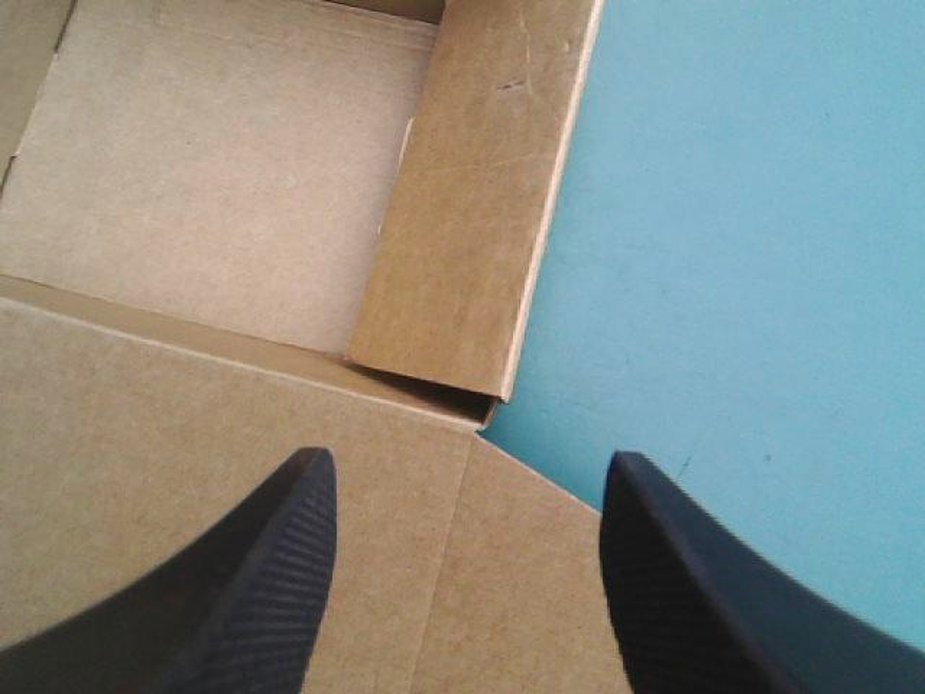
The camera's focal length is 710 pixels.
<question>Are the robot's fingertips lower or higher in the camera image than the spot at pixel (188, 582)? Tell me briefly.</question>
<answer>In the camera image, the robot's fingertips appear higher than the spot at pixel (188, 582).</answer>
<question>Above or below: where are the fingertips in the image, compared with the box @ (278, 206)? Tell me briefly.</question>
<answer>The fingertips appear below the box @ (278, 206) in the image.</answer>
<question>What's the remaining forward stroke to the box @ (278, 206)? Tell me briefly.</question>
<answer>Still 23.9cm.</answer>
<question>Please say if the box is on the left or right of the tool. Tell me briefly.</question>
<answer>Going by the photo, left.</answer>
